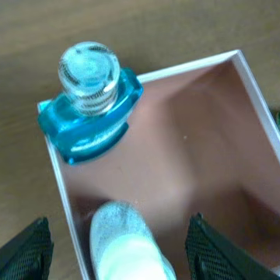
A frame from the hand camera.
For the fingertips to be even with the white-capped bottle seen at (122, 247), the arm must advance 43 mm.
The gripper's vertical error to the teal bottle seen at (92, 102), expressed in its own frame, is 29 mm up.
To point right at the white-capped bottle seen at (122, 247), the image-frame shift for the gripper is down.
